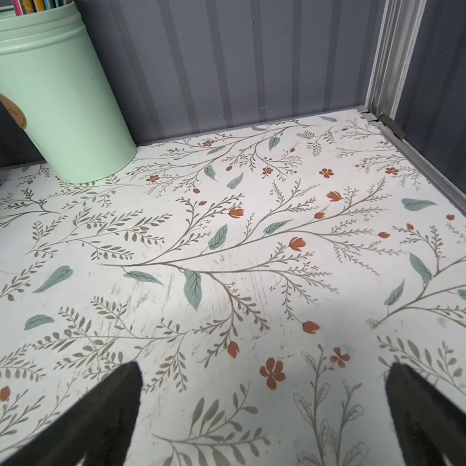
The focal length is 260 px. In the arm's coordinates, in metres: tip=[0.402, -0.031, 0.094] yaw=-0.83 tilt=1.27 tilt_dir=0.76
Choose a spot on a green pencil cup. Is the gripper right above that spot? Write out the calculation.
Green pencil cup: at (33, 54)
Where the gripper would land: (279, 433)
Error right in the picture ≈ -0.223 m
Error up in the picture ≈ 0.248 m
Picture right, in the arm's axes = (cos(yaw), sin(yaw)) = (cos(-0.83), sin(-0.83)) = (0.675, -0.738)
Picture up, in the arm's axes = (-sin(yaw), cos(yaw)) = (0.738, 0.675)
Move = error right × picture right + error up × picture up = -0.223 × (0.675, -0.738) + 0.248 × (0.738, 0.675) = (0.032, 0.332) m
Goal = tip + move = (0.402, -0.031) + (0.032, 0.332) = (0.434, 0.301) m
Distance to move = √(0.032² + 0.332²) = 0.334 m
Lined up (within 0.02 m)? 0.334 ≥ 0.02, so no
